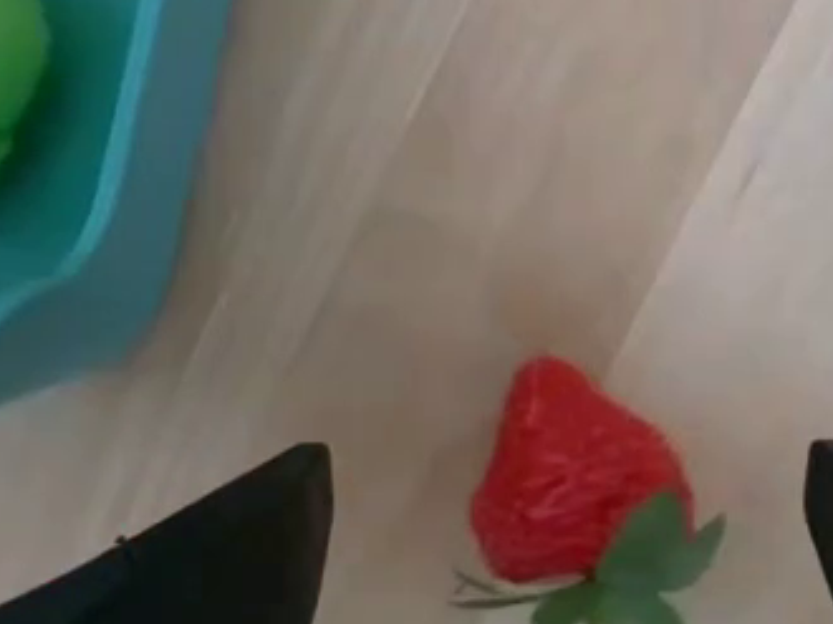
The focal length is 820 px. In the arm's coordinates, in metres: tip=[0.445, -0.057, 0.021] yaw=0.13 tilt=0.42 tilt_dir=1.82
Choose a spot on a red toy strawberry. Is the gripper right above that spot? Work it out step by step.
Red toy strawberry: at (581, 498)
Where the gripper would land: (568, 475)
Error right in the image ~ 0.002 m
Error up in the image ~ -0.003 m
Image right, in the arm's axes = (cos(yaw), sin(yaw)) = (cos(0.13), sin(0.13)) = (0.992, 0.130)
Image up, in the arm's axes = (-sin(yaw), cos(yaw)) = (-0.130, 0.992)
Move = error right * image right + error up * image up = 0.002 * (0.992, 0.130) + (-0.003) * (-0.130, 0.992) = (0.002, -0.003) m
Goal = tip + move = (0.445, -0.057) + (0.002, -0.003) = (0.447, -0.060) m
Length of the move = sqrt(0.002**2 + (-0.003)**2) = 0.004 m
Lined up (within 0.02 m)? 0.004 < 0.02, so yes
